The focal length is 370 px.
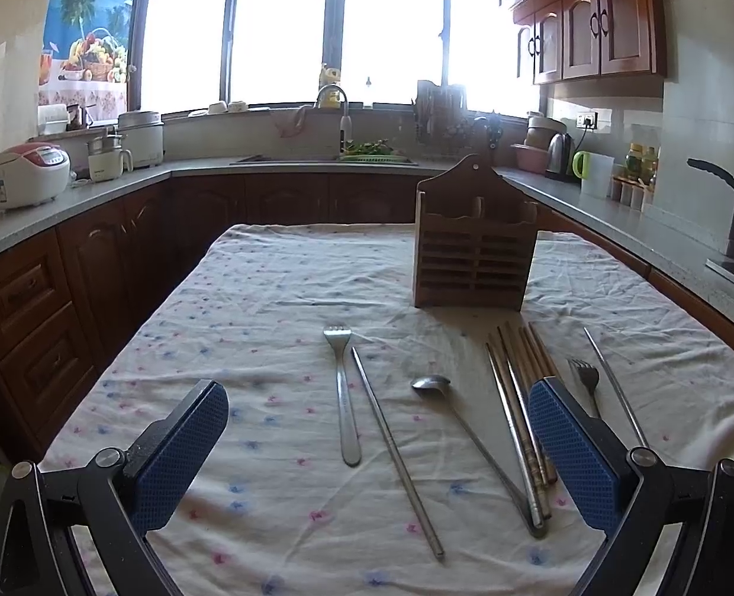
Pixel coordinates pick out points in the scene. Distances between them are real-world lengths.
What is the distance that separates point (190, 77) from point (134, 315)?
157.2 cm

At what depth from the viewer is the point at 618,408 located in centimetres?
26.8

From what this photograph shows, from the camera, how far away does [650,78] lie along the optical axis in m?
0.728

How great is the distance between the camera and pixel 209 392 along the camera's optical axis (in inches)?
3.82

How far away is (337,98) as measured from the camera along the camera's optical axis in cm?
171.0

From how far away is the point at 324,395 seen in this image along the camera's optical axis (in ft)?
0.978

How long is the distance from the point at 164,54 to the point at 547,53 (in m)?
2.246

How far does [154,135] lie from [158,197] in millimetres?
513

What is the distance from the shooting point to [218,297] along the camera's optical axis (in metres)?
0.442

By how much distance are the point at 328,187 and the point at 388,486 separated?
4.337ft

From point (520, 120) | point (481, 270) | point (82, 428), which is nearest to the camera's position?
point (82, 428)

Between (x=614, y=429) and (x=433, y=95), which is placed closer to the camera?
(x=614, y=429)

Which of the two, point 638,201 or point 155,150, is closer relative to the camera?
point 638,201

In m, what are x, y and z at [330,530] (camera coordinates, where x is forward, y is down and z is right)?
(0.185, 0.139, -0.023)

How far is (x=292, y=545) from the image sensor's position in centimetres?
17.3

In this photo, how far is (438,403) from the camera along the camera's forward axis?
29.2cm

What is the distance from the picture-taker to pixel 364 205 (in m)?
1.437

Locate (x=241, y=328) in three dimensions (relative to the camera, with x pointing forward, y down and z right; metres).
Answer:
(0.383, 0.034, -0.137)

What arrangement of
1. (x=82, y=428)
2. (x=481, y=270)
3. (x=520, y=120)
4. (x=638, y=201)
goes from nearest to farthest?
(x=82, y=428)
(x=481, y=270)
(x=638, y=201)
(x=520, y=120)

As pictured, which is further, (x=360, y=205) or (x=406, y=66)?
(x=406, y=66)

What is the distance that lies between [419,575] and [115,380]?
30.0 centimetres

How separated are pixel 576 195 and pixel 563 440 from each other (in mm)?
1239

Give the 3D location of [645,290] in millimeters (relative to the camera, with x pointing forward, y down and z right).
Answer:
(490, -4, 472)
